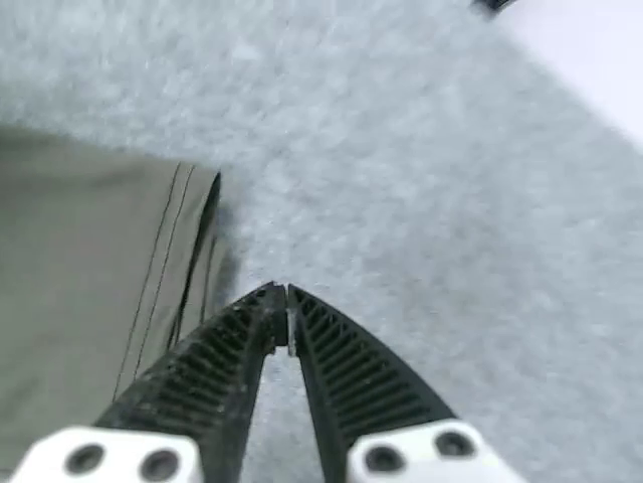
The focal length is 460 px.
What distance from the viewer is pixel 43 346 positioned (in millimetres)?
225

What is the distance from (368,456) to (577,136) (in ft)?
1.056

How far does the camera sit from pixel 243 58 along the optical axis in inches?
9.98

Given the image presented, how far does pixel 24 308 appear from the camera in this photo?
0.223 metres

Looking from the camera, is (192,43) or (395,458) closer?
(395,458)

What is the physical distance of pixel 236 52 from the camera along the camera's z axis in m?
0.253

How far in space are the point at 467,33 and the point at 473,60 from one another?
0.017 m

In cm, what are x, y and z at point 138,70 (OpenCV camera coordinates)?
(-9.3, -8.6, 24.1)

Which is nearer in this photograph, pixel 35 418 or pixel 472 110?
pixel 35 418

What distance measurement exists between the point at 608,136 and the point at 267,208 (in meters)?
0.258

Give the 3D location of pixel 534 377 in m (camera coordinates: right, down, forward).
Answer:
(0.153, 0.099, 0.319)

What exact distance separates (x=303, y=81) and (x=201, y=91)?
5.8 cm

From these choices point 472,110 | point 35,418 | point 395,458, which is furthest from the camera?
point 472,110

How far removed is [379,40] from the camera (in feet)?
0.900

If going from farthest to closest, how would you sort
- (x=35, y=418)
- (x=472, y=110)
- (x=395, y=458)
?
1. (x=472, y=110)
2. (x=35, y=418)
3. (x=395, y=458)

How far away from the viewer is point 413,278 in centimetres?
28.6

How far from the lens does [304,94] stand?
0.262 metres

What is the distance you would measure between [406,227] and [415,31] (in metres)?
0.120

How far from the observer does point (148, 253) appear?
239 mm

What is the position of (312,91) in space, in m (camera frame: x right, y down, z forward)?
(-0.002, -0.083, 0.263)

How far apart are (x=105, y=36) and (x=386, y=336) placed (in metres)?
0.228

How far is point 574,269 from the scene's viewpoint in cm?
32.9

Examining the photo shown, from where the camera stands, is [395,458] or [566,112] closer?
[395,458]
